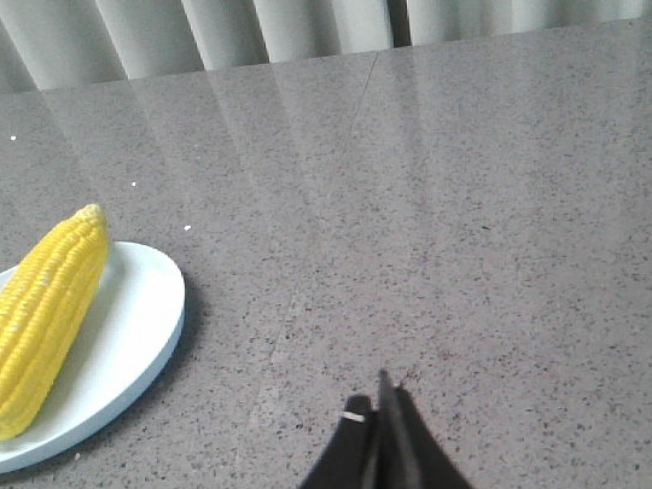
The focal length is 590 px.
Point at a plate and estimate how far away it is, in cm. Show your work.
Position in the image: (128, 335)
Endpoints: (41, 461), (168, 257)
Span in the image = √((168 − 41)² + (461 − 257)²) = 240 px
Actual span ≈ 14.6 cm
Depth = focal length × actual span ÷ span in the image = 590 × 14.6 ÷ 240 = 35.9 cm
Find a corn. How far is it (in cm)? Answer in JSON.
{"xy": [38, 313], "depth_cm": 34.3}
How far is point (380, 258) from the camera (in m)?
0.40
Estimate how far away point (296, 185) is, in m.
0.49
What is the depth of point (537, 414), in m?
0.28
